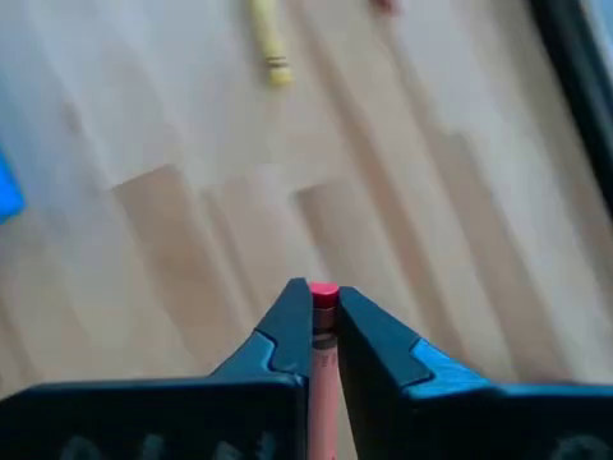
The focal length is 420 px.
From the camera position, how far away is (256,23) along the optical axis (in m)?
0.241

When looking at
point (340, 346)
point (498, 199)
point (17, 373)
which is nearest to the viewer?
point (340, 346)

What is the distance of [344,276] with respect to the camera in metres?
0.252

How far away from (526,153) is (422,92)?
0.259 feet

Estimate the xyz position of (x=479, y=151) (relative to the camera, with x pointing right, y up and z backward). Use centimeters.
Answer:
(10.8, 4.9, -26.3)

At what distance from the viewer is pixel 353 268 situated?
25.2cm

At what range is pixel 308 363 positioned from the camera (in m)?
0.067

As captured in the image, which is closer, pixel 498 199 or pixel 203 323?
pixel 203 323

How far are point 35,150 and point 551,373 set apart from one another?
34.3 cm

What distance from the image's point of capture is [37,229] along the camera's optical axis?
0.223 metres

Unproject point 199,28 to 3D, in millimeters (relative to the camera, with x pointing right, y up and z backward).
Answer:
(-61, 116, -236)

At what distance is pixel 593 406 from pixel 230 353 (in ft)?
0.731

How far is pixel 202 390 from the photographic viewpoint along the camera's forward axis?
36 mm

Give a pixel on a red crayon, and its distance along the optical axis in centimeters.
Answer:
(323, 335), 10.0 centimeters

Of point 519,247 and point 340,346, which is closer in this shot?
point 340,346

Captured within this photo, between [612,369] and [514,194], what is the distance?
13.7 centimetres

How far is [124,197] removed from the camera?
0.231 m

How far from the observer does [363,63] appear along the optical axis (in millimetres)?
251
